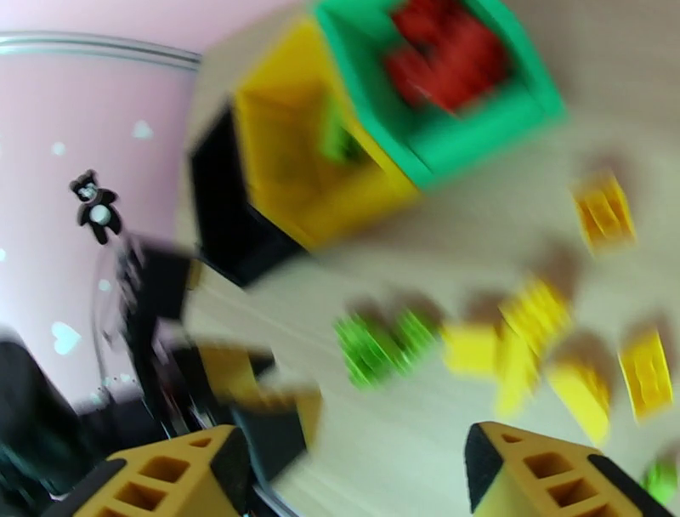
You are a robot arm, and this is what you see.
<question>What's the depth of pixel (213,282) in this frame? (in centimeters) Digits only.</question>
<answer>50.6</answer>
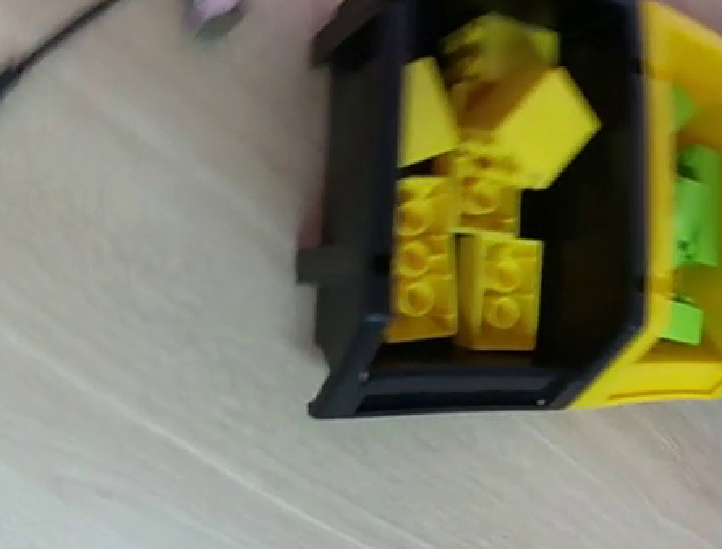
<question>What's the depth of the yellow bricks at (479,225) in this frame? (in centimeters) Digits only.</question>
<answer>28.7</answer>
